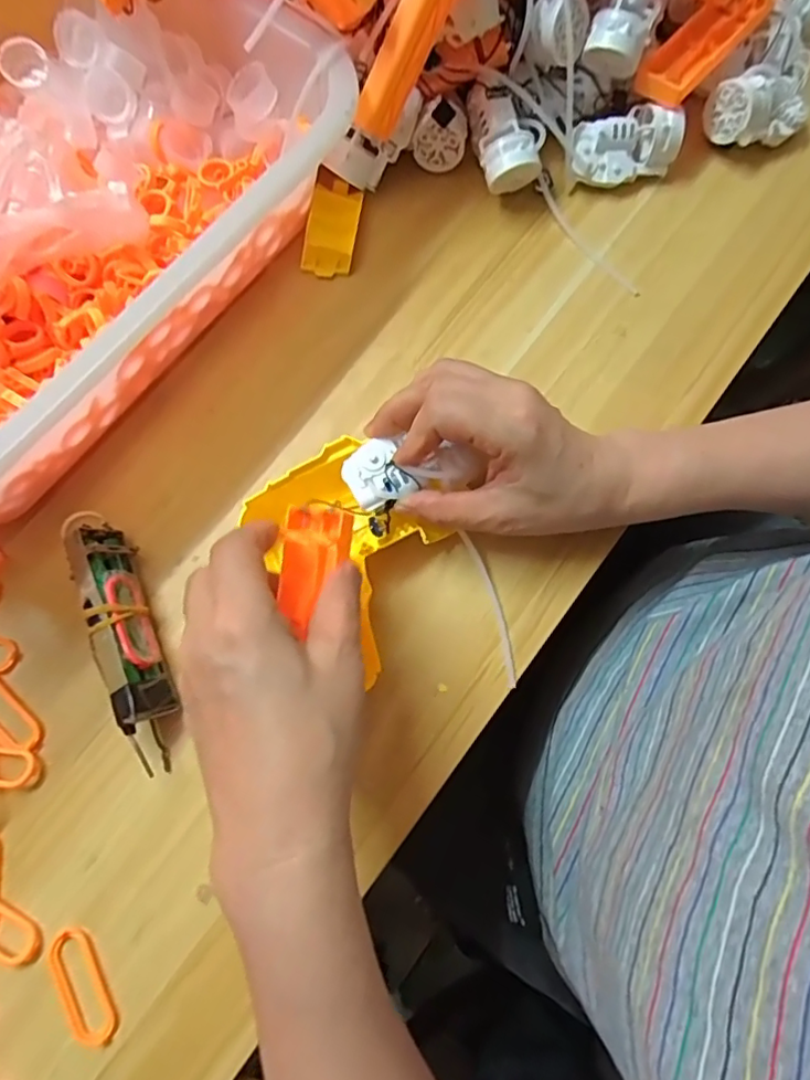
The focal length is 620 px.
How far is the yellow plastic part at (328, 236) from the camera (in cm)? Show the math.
Edges: (340, 180), (321, 278)
True span ~ 6.6 cm
Span in pixels = sqrt((340 - 321)**2 + (278 - 180)**2) = 100 px
Distance = focal length * true span / span in pixels = 620 * 6.6 / 100 = 40.9 cm
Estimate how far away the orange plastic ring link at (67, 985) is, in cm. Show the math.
Edges: (62, 930), (103, 1047)
True span ~ 6.2 cm
Span in pixels = sqrt((103 - 62)**2 + (1047 - 930)**2) = 124 px
Distance = focal length * true span / span in pixels = 620 * 6.2 / 124 = 31.0 cm
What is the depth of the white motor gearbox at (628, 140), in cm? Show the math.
Edges: (571, 158), (685, 132)
True span ~ 7.6 cm
Span in pixels = sqrt((685 - 571)**2 + (158 - 132)**2) = 117 px
Distance = focal length * true span / span in pixels = 620 * 7.6 / 117 = 40.3 cm
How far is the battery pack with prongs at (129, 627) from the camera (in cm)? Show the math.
Edges: (91, 511), (167, 772)
True span ~ 14.9 cm
Span in pixels = sqrt((167 - 91)**2 + (772 - 511)**2) = 272 px
Distance = focal length * true span / span in pixels = 620 * 14.9 / 272 = 34.0 cm
